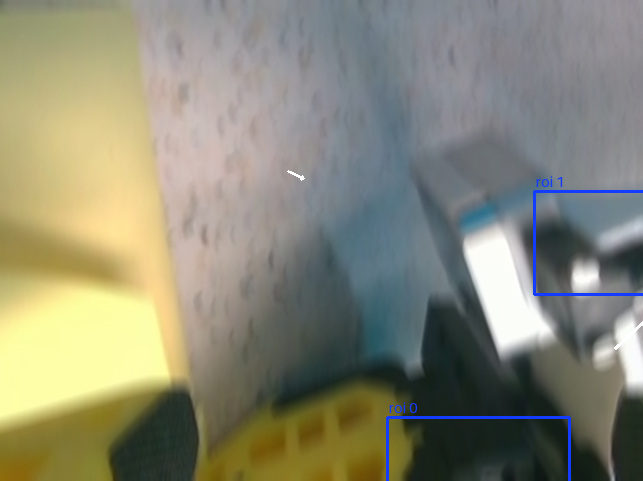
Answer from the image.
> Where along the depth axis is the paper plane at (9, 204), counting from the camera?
~4.7 inches
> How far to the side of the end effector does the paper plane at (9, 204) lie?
left 3.0 inches
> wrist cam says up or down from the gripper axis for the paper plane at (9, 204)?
up
